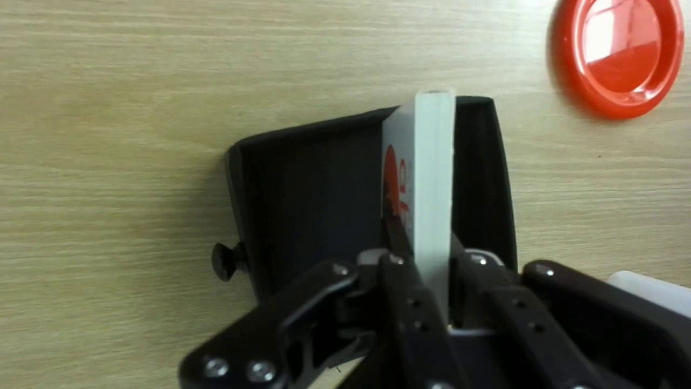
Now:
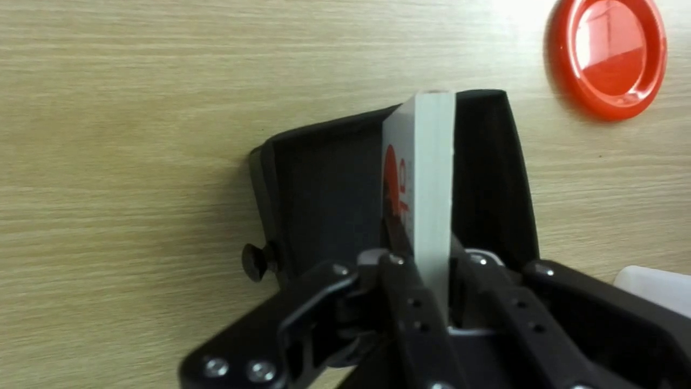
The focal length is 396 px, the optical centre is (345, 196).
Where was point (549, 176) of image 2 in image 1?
[542, 175]
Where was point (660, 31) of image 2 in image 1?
[678, 25]
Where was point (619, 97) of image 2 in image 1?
[625, 95]
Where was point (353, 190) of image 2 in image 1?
[332, 181]
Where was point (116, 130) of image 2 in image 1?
[89, 110]
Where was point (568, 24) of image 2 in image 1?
[576, 13]
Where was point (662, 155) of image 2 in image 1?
[667, 158]
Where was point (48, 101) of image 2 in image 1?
[20, 78]
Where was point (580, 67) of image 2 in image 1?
[584, 61]
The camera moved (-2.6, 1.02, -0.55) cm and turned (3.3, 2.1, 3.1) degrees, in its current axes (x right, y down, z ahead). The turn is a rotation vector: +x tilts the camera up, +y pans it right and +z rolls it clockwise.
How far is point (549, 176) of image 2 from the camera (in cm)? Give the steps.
Same point in image 1: (542, 175)
Lens distortion: small
Without the rotation = (542, 175) rotated by (-3.3, -2.1, -3.1) degrees = (523, 188)
Disparity in x = 523 - 549 = -26 px
Pixels from centre = 523 - 345 = 178 px
Depth = (focal length × move right - pixels from centre × move ahead) / disparity = (396 × (-2.6) - 178 × (-0.55)) / (-26) = (-1029.6 - (-97.9)) / (-26) = -931.7 / (-26) = 35.8 cm
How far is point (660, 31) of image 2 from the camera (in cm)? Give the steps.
Same point in image 1: (678, 25)
Lens distortion: small
Without the rotation = (678, 25) rotated by (-3.3, -2.1, -3.1) degrees = (638, 40)
Disparity in x = 638 - 660 = -22 px
Pixels from centre = 638 - 345 = 293 px
Depth = (focal length × move right - pixels from centre × move ahead) / disparity = (396 × (-2.6) - 293 × (-0.55)) / (-22) = (-1029.6 - (-161.15)) / (-22) = -868.45 / (-22) = 39.5 cm
